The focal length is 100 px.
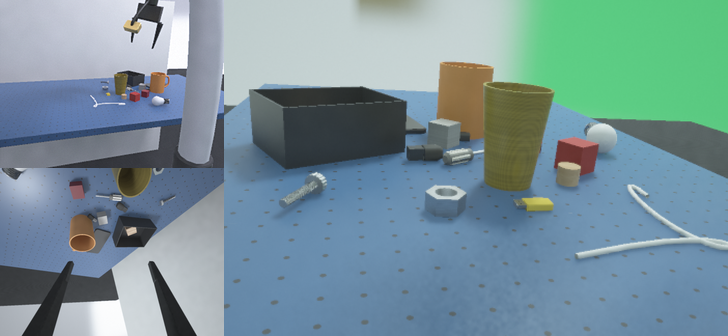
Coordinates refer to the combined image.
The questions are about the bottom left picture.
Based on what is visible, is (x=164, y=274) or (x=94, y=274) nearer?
(x=164, y=274)

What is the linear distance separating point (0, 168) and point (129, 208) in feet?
1.15

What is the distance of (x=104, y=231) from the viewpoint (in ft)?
1.37

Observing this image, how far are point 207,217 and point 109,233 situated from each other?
0.54m

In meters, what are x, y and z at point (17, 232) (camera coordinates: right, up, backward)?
(-0.333, 0.069, -0.346)

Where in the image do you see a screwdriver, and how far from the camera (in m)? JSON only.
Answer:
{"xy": [112, 197], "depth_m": 0.307}

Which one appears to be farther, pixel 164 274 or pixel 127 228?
pixel 164 274

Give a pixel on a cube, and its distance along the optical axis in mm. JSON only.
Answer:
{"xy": [77, 190], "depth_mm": 257}

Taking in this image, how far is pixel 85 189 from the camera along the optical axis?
11.30 inches

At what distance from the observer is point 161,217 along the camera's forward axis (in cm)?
43.5

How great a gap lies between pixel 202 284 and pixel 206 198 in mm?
472

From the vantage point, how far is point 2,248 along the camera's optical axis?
0.38m

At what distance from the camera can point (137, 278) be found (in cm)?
73.6

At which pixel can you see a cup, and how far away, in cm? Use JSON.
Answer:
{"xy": [132, 180], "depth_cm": 25.2}

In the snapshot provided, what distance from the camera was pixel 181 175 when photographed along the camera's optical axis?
315 mm

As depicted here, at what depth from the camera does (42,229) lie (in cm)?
36.0

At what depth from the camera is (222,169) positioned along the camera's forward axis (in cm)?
32.7

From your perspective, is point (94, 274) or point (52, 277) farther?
point (52, 277)

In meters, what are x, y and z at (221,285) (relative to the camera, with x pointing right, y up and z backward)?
(0.471, -0.144, -0.423)

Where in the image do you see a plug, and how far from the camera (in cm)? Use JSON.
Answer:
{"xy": [92, 217], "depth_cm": 35.0}

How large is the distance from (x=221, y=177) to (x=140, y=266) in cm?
57.3

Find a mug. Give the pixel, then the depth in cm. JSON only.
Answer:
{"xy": [80, 228], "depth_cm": 29.8}

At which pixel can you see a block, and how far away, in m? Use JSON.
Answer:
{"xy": [130, 230], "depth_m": 0.397}
